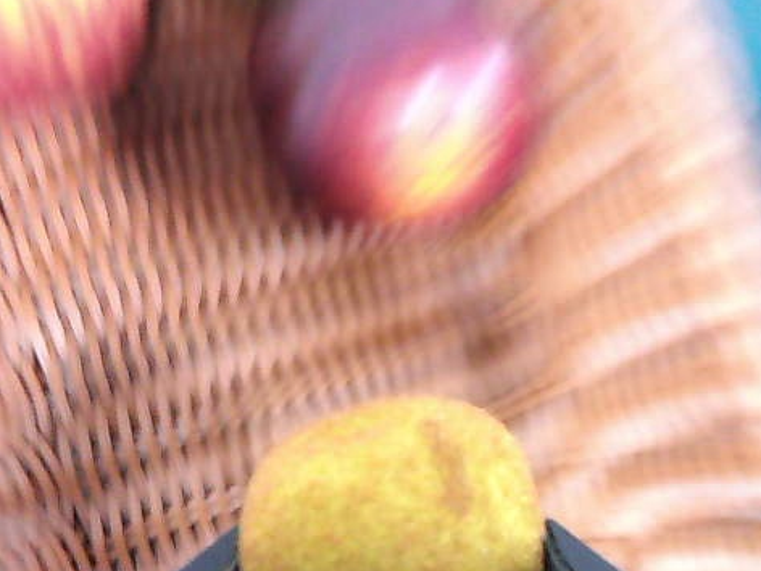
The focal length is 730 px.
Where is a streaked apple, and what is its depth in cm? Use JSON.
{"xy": [397, 105], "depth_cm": 15.0}
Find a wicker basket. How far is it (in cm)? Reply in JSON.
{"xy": [115, 310], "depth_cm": 19.4}
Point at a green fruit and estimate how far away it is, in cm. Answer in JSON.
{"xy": [390, 554], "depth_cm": 10.7}
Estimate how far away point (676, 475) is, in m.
0.173
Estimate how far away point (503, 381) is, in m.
0.202
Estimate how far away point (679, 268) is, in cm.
15.9
